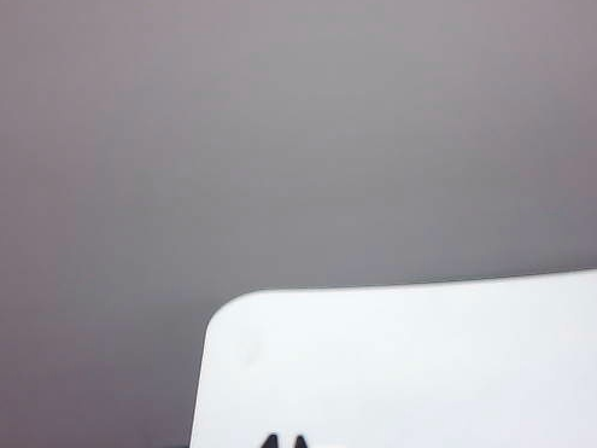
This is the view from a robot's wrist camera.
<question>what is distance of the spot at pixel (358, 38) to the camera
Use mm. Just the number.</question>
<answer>712</answer>
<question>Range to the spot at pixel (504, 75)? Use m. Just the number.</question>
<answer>0.74</answer>
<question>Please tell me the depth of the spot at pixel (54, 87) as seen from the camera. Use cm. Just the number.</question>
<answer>75</answer>
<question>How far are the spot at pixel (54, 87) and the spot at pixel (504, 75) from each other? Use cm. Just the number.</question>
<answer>60</answer>
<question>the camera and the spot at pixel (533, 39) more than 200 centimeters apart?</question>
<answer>no</answer>
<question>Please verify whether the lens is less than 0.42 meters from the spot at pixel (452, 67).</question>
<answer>no</answer>
